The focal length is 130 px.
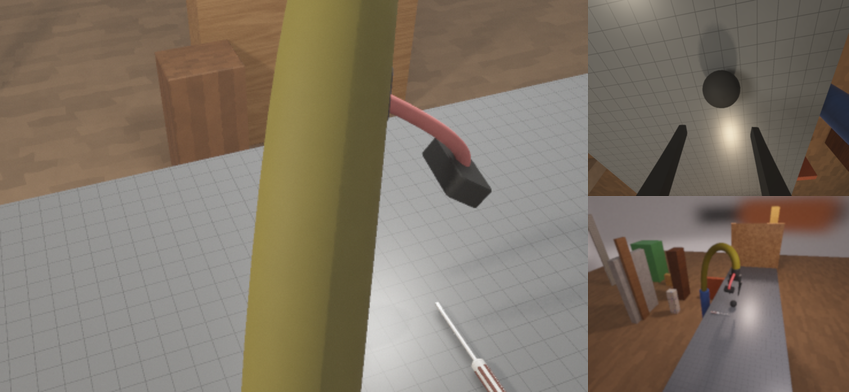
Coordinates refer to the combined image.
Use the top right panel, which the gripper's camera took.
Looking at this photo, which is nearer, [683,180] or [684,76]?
[684,76]

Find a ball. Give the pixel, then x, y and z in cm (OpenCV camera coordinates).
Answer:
(721, 89), at (0.4, -1.1, 16.2)

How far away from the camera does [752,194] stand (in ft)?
1.51

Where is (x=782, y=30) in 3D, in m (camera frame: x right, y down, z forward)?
(0.087, -0.091, 0.173)

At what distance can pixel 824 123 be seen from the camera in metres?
1.46

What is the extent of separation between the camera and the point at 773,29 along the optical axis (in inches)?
6.78

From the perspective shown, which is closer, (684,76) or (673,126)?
(684,76)

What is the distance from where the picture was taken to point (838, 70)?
1.11m

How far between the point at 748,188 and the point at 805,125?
31.0cm

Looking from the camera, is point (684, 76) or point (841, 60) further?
point (841, 60)

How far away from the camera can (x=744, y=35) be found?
176 mm

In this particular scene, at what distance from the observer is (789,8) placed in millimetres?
160

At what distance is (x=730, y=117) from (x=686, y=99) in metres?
0.09

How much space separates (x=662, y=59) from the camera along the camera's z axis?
194 mm

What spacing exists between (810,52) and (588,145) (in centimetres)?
49.6

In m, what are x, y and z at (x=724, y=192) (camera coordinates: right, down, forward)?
(0.021, 0.333, 0.450)

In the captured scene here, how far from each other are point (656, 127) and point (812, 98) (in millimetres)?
312

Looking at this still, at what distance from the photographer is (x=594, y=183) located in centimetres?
169.4
